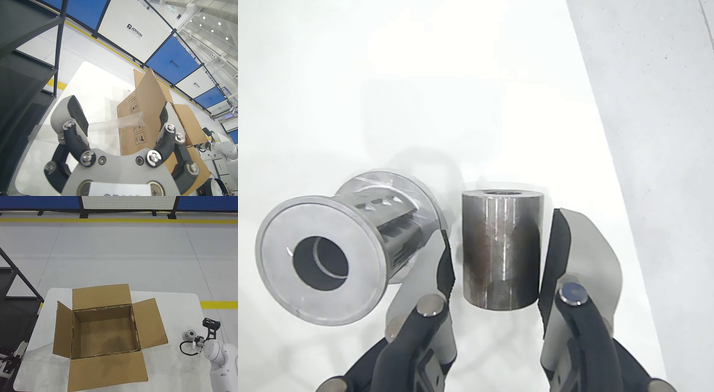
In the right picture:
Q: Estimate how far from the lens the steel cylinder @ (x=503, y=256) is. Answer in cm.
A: 10.6
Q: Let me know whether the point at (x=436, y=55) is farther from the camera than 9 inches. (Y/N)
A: N
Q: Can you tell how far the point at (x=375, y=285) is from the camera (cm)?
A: 9.8
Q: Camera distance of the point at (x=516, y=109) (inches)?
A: 5.6
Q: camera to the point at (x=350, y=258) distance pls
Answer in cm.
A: 9.7
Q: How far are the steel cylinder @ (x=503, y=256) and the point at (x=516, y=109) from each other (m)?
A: 0.075
